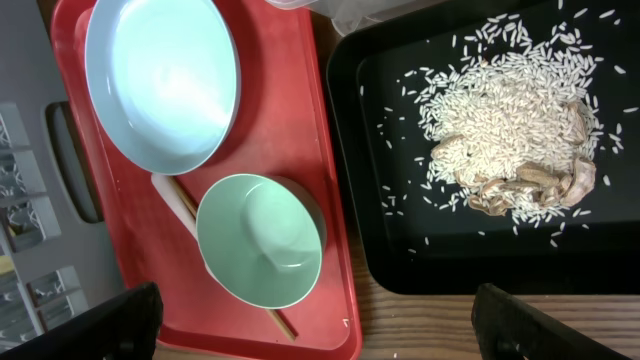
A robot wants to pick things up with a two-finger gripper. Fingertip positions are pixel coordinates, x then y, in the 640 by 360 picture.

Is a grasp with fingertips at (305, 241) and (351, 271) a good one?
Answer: Yes

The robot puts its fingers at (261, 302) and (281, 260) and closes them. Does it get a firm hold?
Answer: Yes

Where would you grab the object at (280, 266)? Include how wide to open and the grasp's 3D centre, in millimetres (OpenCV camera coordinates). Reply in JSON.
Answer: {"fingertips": [[292, 259], [318, 293]], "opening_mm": 38, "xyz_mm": [-10, 87, 290]}

